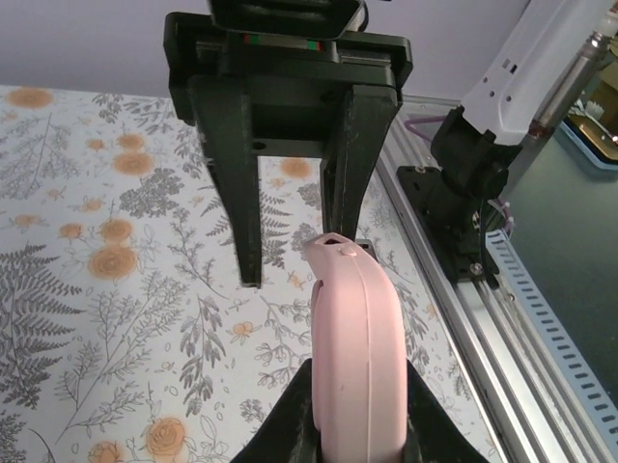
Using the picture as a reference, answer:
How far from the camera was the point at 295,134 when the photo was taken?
0.626 ft

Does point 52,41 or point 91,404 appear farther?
point 52,41

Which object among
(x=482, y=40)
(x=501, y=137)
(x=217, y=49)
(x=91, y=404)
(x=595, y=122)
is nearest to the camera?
(x=217, y=49)

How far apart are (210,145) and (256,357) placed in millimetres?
262

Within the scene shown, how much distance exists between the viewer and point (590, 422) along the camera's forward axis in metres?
0.379

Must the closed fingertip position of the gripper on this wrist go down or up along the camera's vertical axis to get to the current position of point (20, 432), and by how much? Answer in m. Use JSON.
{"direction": "down", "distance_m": 0.105}

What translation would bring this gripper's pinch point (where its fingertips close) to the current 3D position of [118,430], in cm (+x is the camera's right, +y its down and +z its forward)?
(-14.9, 11.2, 22.3)

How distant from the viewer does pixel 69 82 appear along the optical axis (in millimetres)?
617

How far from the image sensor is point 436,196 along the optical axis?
50.7 cm

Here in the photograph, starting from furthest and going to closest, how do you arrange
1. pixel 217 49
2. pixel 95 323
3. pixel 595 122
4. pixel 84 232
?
1. pixel 595 122
2. pixel 84 232
3. pixel 95 323
4. pixel 217 49

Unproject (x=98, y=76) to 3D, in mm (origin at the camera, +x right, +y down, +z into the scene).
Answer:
(-297, -221, 620)

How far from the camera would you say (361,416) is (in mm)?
62

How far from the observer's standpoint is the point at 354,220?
16.6 cm

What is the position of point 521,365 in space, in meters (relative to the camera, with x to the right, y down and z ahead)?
(0.221, 0.139, 0.414)

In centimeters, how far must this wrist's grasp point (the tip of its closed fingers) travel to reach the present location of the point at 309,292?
33.7

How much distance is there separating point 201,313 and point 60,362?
112 mm

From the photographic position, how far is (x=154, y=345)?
1.199 feet

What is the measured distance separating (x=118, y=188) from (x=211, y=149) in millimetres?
369

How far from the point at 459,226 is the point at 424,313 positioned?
132mm

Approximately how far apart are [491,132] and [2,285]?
0.467 meters

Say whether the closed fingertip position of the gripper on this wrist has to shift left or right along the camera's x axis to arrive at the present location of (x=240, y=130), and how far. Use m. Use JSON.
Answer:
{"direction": "left", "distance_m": 0.035}

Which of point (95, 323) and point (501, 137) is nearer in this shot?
point (95, 323)

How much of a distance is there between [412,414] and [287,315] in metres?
0.350

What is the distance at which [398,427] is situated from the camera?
2.44 inches

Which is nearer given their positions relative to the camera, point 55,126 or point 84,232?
point 84,232

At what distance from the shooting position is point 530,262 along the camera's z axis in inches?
20.45

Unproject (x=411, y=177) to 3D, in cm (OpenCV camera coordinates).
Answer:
(14.6, -7.7, 58.0)
